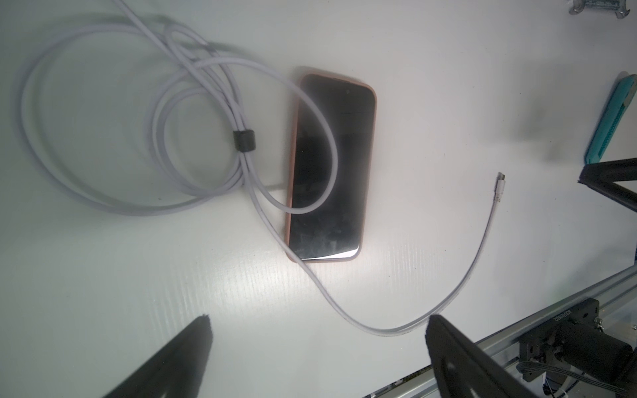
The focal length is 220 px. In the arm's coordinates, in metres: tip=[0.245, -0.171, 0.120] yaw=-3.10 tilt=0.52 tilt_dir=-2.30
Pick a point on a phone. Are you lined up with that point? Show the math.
Phone: at (323, 234)
Spot straight below the gripper: (272, 247)
Offset right in the image ≈ 0.043 m
Offset up in the image ≈ 0.009 m
Image right, in the arm's axes = (cos(yaw), sin(yaw)) = (cos(-3.10), sin(-3.10)) = (-0.999, -0.042)
Image up, in the arm's axes = (-sin(yaw), cos(yaw)) = (0.042, -0.999)
Move = offset right * image right + offset up * image up = 0.043 * (-0.999, -0.042) + 0.009 * (0.042, -0.999) = (-0.043, -0.011) m
Goal = tip + move = (0.245, -0.171) + (-0.043, -0.011) = (0.202, -0.182) m
Length of the move = sqrt((-0.043)^2 + (-0.011)^2) = 0.044 m
Lined up (within 0.02 m)? 0.044 >= 0.02, so no
